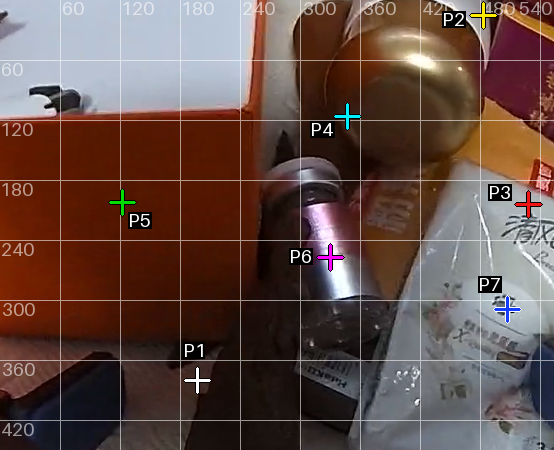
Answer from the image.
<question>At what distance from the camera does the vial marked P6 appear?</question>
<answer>approx. 5.2 in</answer>
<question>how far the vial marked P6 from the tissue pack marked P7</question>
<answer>approx. 1.6 in</answer>
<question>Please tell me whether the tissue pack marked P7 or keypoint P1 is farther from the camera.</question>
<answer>keypoint P1</answer>
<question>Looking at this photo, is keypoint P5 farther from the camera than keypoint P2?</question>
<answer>no</answer>
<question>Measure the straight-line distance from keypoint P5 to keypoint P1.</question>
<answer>approx. 2.7 in</answer>
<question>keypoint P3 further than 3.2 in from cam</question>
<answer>yes</answer>
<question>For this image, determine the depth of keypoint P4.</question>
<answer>approx. 6.0 in</answer>
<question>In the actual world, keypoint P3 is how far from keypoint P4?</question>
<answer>approx. 1.8 in</answer>
